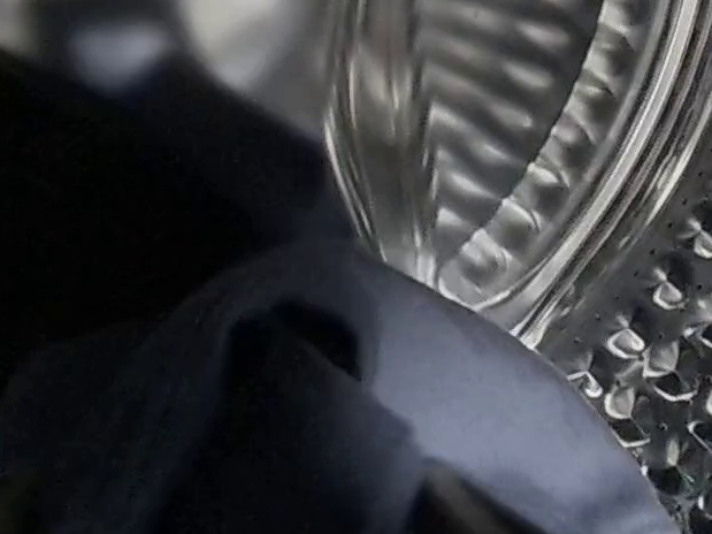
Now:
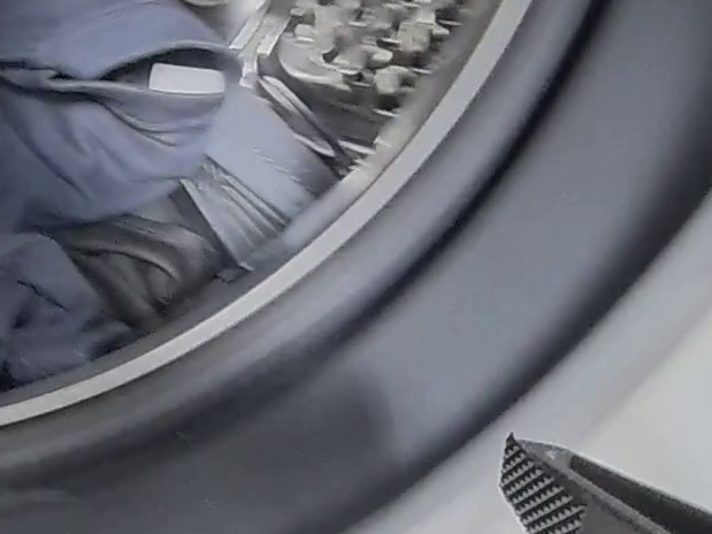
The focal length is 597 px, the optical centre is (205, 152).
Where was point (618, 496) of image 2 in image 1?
on the gripper
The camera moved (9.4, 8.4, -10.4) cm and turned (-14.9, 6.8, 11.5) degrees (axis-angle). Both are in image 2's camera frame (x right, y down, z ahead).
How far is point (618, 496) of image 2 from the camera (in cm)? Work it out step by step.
In image 1: it moves with the camera, so can't triangulate
Estimated depth: about 6.6 cm
